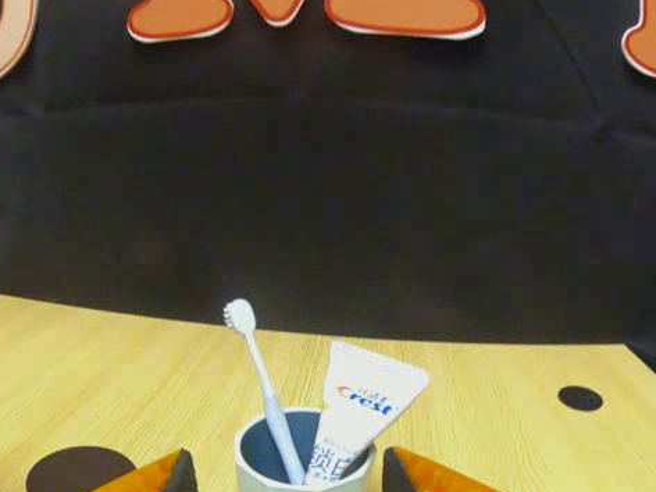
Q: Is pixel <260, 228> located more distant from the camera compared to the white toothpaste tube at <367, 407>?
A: yes
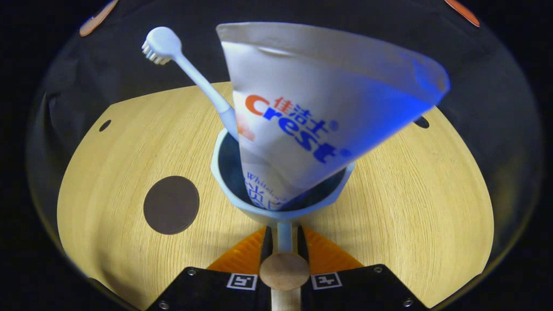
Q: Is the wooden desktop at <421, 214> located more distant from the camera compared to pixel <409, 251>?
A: yes
